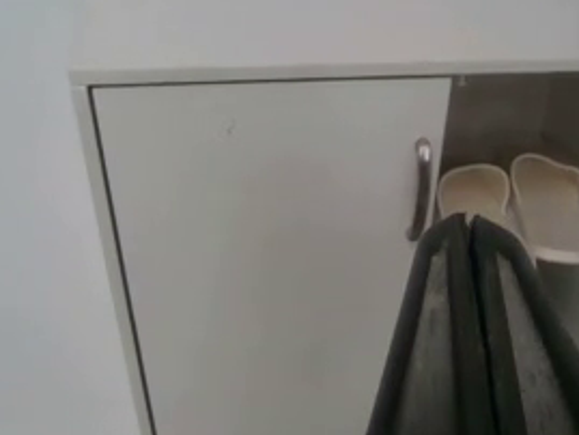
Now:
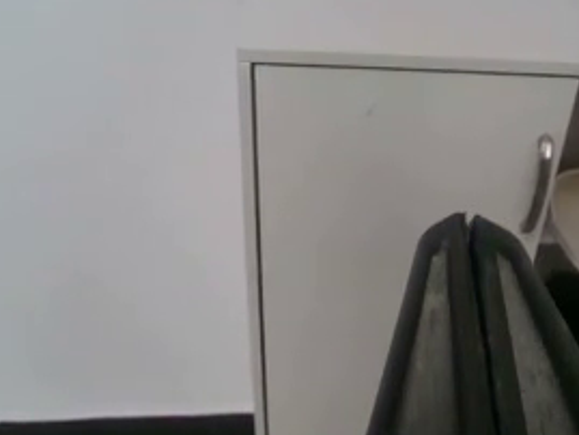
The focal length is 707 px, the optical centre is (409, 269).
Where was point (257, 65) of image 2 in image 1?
[94, 88]
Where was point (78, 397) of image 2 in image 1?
out of view
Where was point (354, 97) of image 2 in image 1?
[209, 114]
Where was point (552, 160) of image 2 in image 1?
[431, 162]
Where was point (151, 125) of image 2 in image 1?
[0, 153]
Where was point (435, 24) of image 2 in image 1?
[295, 28]
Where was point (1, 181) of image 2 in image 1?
out of view
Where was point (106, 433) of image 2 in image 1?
out of view
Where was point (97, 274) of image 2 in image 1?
out of view
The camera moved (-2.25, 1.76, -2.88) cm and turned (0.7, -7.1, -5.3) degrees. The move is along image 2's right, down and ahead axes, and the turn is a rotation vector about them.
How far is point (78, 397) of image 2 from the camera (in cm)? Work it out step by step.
In image 1: out of view, so can't triangulate
Depth: about 97.7 cm
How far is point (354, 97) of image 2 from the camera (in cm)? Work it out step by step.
In image 1: (209, 114)
Lens distortion: small
With the camera's turn undone = (209, 114) rotated by (-0.7, 7.1, 5.3) degrees = (315, 114)
Shift in x = 315 - 354 = -39 px
Pixels from centre = 315 - 409 = -94 px
Depth = (focal length * move right - pixels from centre * move ahead) / shift = (707 * (-2.25) - (-94) * (-2.88)) / (-39) = (-1590.75 - 270.72) / (-39) = -1861.47 / (-39) = 47.7 cm
